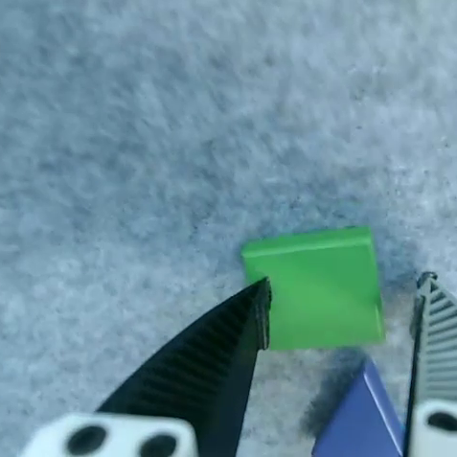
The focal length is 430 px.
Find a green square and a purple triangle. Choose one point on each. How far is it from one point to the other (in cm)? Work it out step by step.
Green square: at (319, 288), depth ~ 11.3 cm
Purple triangle: at (364, 426), depth ~ 13.5 cm
Difference across the image ~ 4.8 cm
Depth difference = 13.5 - 11.3 = 2.2 cm
Total distance = sqrt(difference across the image**2 + depth difference**2) = sqrt(4.8**2 + 2.2**2) = 5.3 cm
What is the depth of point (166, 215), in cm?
11.1
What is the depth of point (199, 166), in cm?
10.5
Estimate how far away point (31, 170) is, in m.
0.11
